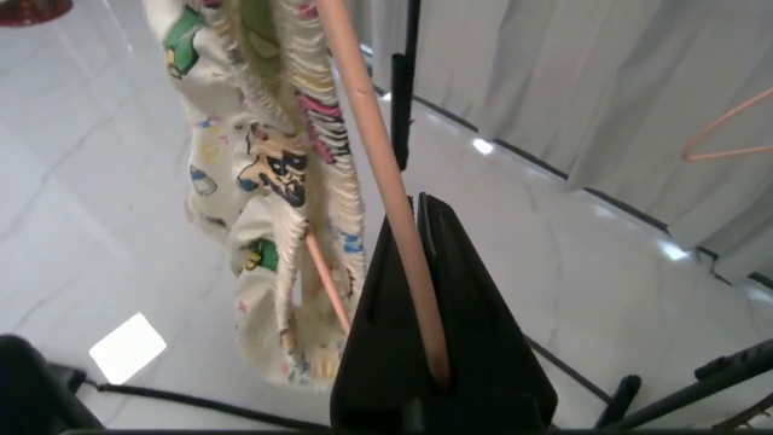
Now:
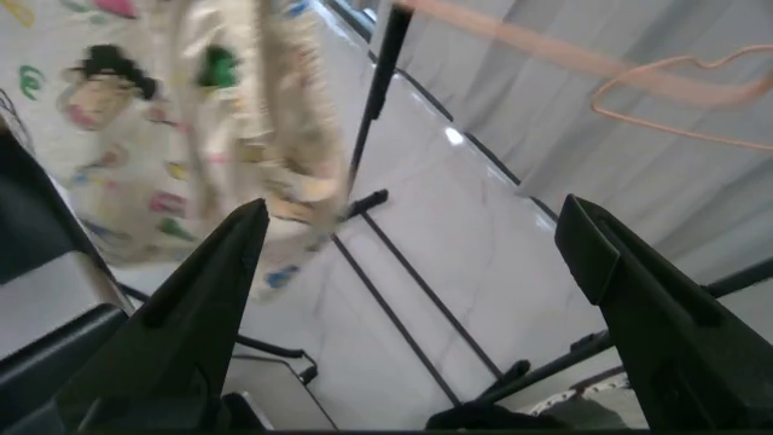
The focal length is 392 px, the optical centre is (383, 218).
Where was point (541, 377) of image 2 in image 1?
[667, 411]
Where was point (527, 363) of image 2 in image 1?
[636, 378]
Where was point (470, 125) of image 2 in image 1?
[497, 130]
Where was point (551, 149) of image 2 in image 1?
[592, 135]
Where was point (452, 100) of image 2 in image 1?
[471, 111]
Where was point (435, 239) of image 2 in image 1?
[495, 264]
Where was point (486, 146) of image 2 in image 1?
[519, 148]
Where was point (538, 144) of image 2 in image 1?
[575, 132]
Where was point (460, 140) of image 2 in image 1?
[491, 149]
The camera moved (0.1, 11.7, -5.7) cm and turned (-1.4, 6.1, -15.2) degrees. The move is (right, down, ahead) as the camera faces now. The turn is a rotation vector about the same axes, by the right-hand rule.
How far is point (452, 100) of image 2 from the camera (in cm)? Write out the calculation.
In image 1: (471, 111)
Lens distortion: small
Corrected for the turn = (471, 111) rotated by (1.4, -6.1, 15.2) degrees = (455, 124)
Shift in y = 124 - 100 = 24 px
Pixels from centre = 124 - 218 = -94 px
Depth = (focal length * move down - pixels from centre * move ahead) / shift = (392 * 11.7 - (-94) * (-5.7)) / 24 = (4586.4 - 535.8) / 24 = 4050.6 / 24 = 168.8 cm
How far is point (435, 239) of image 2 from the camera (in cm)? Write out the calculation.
In image 1: (495, 264)
Lens distortion: small
Corrected for the turn = (495, 264) rotated by (1.4, -6.1, 15.2) degrees = (437, 275)
Shift in y = 275 - 239 = 36 px
Pixels from centre = 275 - 218 = 57 px
Depth = (focal length * move down - pixels from centre * move ahead) / shift = (392 * 11.7 - 57 * (-5.7)) / 36 = (4586.4 - (-324.9)) / 36 = 4911.3 / 36 = 136.4 cm
